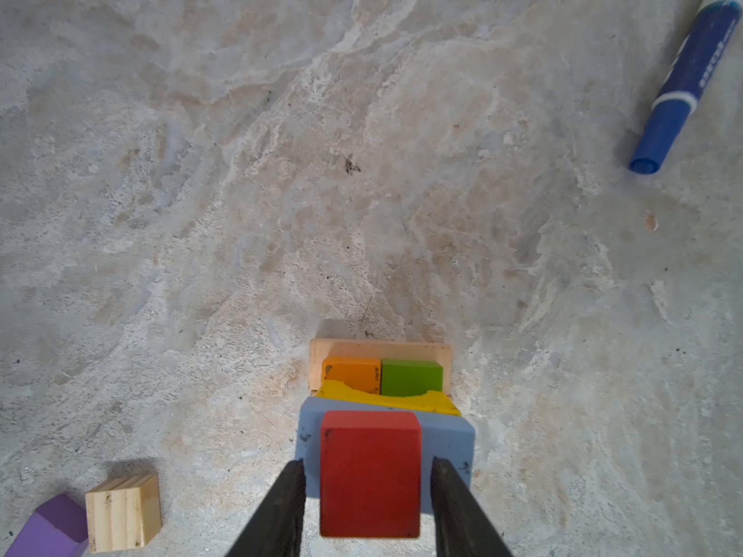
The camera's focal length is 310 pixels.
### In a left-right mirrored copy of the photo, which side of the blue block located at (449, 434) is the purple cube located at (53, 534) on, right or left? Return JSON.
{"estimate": "right"}

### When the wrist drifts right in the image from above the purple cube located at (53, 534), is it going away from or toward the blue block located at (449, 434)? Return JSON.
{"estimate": "toward"}

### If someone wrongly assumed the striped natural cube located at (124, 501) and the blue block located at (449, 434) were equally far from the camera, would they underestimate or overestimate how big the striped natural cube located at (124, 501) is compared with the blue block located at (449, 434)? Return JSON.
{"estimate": "underestimate"}

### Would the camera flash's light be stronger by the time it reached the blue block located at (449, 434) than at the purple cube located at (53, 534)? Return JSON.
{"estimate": "yes"}

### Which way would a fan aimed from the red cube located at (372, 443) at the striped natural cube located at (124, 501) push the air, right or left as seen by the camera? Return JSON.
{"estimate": "left"}

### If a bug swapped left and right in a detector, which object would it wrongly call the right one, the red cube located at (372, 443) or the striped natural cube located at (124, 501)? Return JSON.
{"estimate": "the striped natural cube"}

